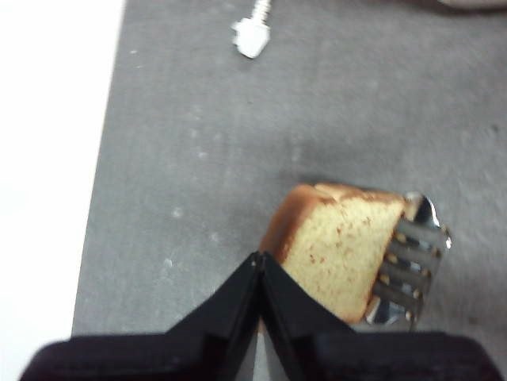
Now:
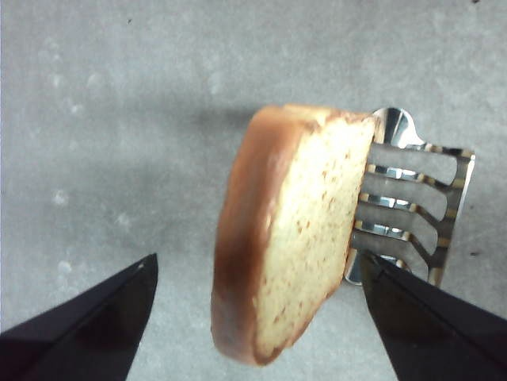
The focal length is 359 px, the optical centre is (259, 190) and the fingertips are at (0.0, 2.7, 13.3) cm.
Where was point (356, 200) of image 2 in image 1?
[381, 258]
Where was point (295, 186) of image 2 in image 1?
[308, 232]
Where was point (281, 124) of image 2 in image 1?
[305, 195]
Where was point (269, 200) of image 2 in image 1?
[289, 236]
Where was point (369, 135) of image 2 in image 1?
[395, 211]
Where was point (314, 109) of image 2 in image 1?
[336, 189]
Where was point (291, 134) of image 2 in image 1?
[309, 202]
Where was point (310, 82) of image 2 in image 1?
[363, 165]
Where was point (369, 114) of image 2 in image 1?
[398, 196]
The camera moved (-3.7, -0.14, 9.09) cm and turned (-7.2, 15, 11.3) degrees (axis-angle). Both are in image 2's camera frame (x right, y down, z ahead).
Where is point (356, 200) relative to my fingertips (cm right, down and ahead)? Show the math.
In image 1: (381, 258)
Lens distortion: small
Without the rotation = (381, 258) rotated by (7.2, -15, -11.3) degrees = (288, 195)
Parallax in x = 288 - 356 = -68 px
Pixels from centre = 288 - 259 = 29 px
Depth = (focal length * move right - pixels from centre * move ahead) / parallax = (359 * (-3.7) - 29 * 9.09) / (-68) = (-1328.3 - 263.61) / (-68) = -1591.91 / (-68) = 23.4 cm
Right of the camera = (x - centre x) * depth / focal length = (356 - 259) * 23.4 / 359 = 6.3 cm
Down from the camera = (y - centre y) * depth / focal length = (200 - 190) * 23.4 / 359 = 0.7 cm
From the fingertips = (right, down, depth) - fingertips = (6.3, 0.7, 23.4) - (0.0, 2.7, 13.3) = (6.3, -2.0, 10.1) cm
Between the fingers? no
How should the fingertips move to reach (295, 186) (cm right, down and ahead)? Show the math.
In image 1: (308, 232)
Lens distortion: small
Without the rotation = (308, 232) rotated by (7.2, -15, -11.3) degrees = (217, 186)
Parallax in x = 217 - 295 = -78 px
Pixels from centre = 217 - 259 = -42 px
Depth = (focal length * move right - pixels from centre * move ahead) / parallax = (359 * (-3.7) - (-42) * 9.09) / (-78) = (-1328.3 - (-381.78)) / (-78) = -946.52 / (-78) = 12.1 cm
Right of the camera = (x - centre x) * depth / focal length = (295 - 259) * 12.1 / 359 = 1.2 cm
Down from the camera = (y - centre y) * depth / focal length = (186 - 190) * 12.1 / 359 = -0.1 cm
From the fingertips = (right, down, depth) - fingertips = (1.2, -0.1, 12.1) - (0.0, 2.7, 13.3) = (1.2, -2.8, -1.2) cm
Between the fingers? no
